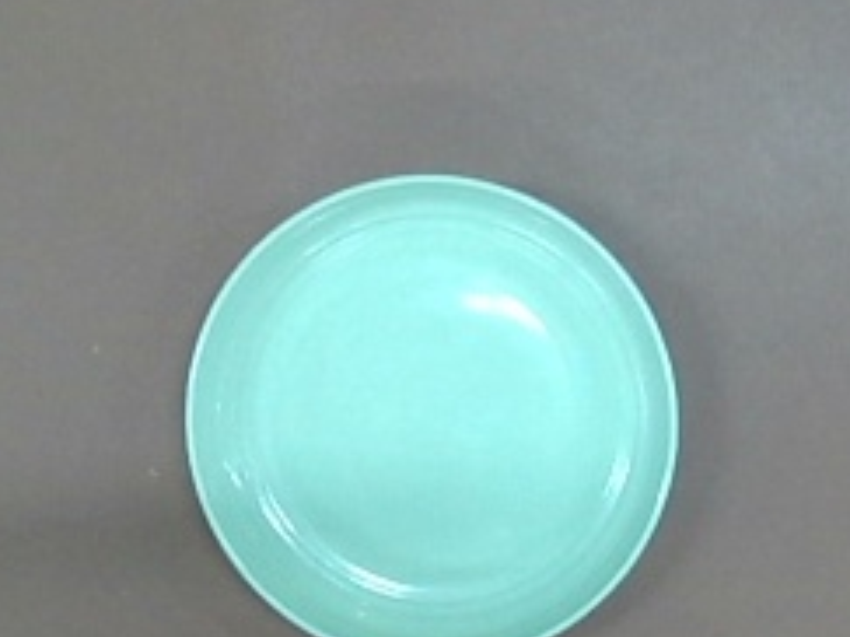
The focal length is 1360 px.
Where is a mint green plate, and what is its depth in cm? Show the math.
Position in the image: (431, 397)
Opposite edges: (187, 420), (676, 420)
Size in pixels = 676 - 187 = 489 px
Actual size ≈ 19.8 cm
Depth = focal length · actual size / size in pixels = 1360 · 19.8 / 489 = 55.1 cm
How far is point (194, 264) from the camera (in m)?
0.560
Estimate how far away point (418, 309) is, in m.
0.559
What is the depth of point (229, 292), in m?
0.540
